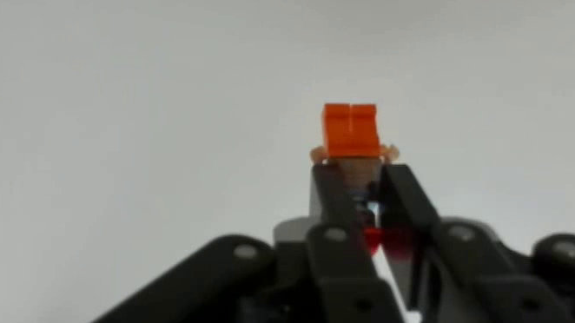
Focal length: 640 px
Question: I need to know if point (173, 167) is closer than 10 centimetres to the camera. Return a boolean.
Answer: false

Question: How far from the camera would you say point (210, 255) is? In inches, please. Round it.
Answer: Roughly 5 inches from the viewpoint.

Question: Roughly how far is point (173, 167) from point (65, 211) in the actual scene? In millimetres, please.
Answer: Around 58 millimetres.

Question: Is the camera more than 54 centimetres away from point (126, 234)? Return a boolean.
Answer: false

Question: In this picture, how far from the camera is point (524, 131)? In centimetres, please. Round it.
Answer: Roughly 22 centimetres.

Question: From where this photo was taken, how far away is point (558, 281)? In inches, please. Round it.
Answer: Around 5 inches.

